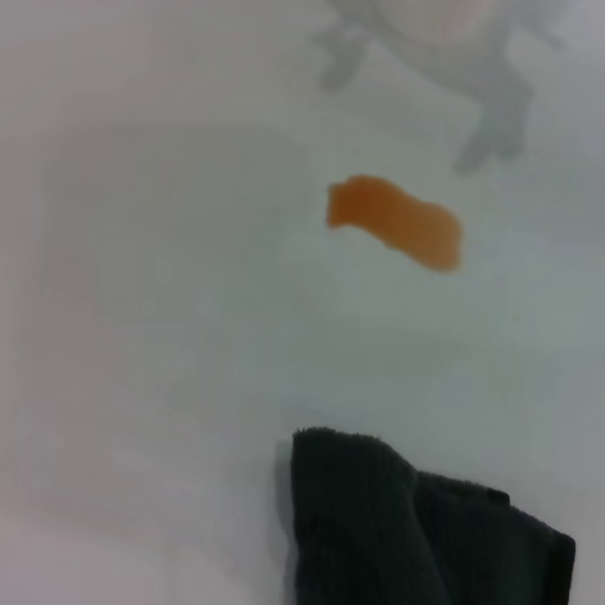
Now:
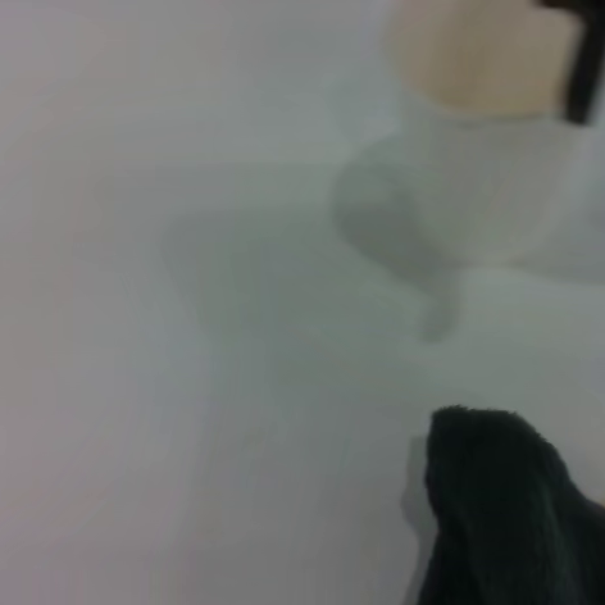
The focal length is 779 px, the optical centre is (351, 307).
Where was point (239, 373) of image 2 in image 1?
[243, 43]
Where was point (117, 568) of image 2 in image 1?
[127, 115]
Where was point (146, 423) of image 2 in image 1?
[169, 46]
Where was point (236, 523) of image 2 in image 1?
[216, 123]
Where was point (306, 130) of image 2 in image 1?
out of view
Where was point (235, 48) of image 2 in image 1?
out of view
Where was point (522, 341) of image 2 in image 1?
[442, 100]
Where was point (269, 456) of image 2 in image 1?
[250, 97]
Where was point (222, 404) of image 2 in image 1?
[226, 56]
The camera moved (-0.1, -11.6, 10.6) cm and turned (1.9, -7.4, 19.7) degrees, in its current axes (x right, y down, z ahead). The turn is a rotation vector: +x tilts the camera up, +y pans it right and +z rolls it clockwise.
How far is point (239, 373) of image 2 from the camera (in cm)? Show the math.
Same point in image 1: (243, 43)
Lens distortion: small
Corrected for the turn = (243, 43) rotated by (-1.9, 7.4, -19.7) degrees = (267, 108)
Disparity in y = 108 - 373 = -265 px
Pixels from centre = 108 - 307 = -199 px
Depth = (focal length * move down - pixels from centre * move ahead) / disparity = (779 * (-11.6) - (-199) * 10.6) / (-265) = (-9036.4 - (-2109.4)) / (-265) = -6927 / (-265) = 26.1 cm
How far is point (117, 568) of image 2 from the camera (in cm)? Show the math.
Same point in image 1: (127, 115)
Lens distortion: small
Corrected for the turn = (127, 115) rotated by (-1.9, 7.4, -19.7) degrees = (187, 214)
Disparity in y = 214 - 568 = -354 px
Pixels from centre = 214 - 307 = -93 px
Depth = (focal length * move down - pixels from centre * move ahead) / disparity = (779 * (-11.6) - (-93) * 10.6) / (-354) = (-9036.4 - (-985.8)) / (-354) = -8050.6 / (-354) = 22.7 cm
